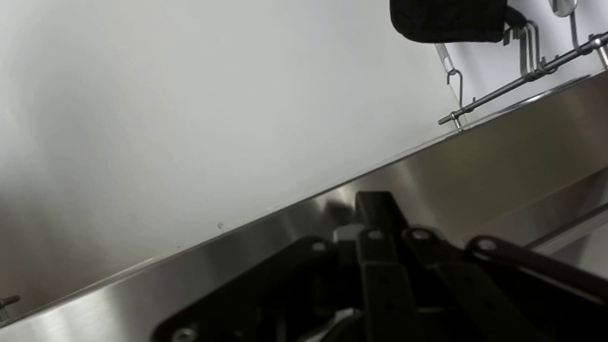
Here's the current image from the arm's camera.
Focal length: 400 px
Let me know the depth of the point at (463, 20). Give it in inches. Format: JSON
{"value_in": 19.9}

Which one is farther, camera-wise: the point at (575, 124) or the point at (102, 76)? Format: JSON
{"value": "point at (102, 76)"}

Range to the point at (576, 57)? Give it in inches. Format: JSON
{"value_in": 17.0}

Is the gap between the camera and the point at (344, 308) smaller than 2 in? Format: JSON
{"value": false}

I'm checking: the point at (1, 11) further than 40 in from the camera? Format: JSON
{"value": false}

